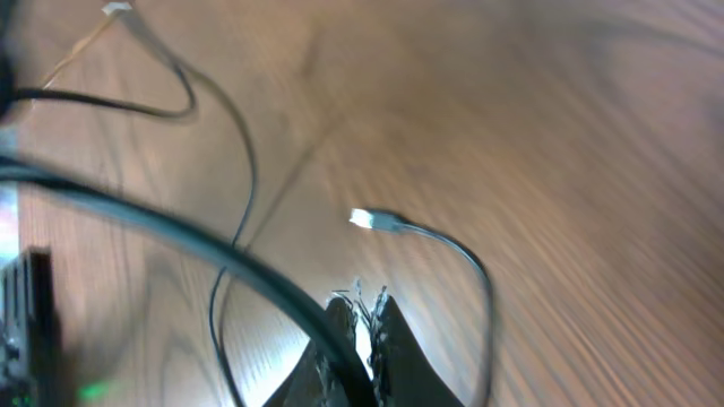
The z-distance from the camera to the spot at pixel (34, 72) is 0.662 m.
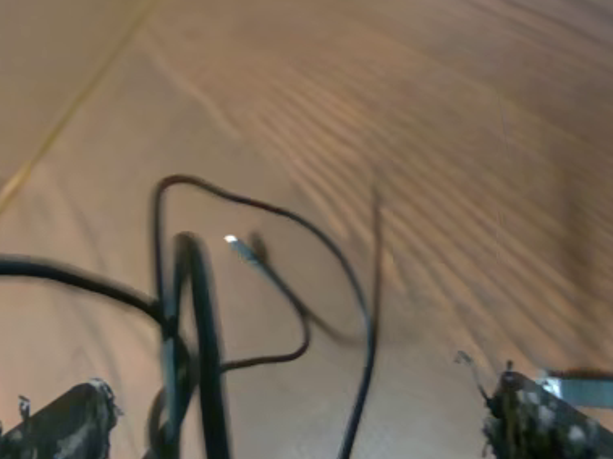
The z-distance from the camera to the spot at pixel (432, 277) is 0.342 m.
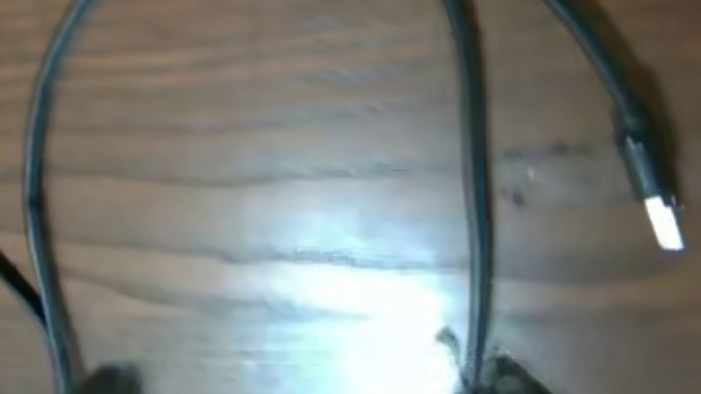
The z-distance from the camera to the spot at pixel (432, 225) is 0.182 m.
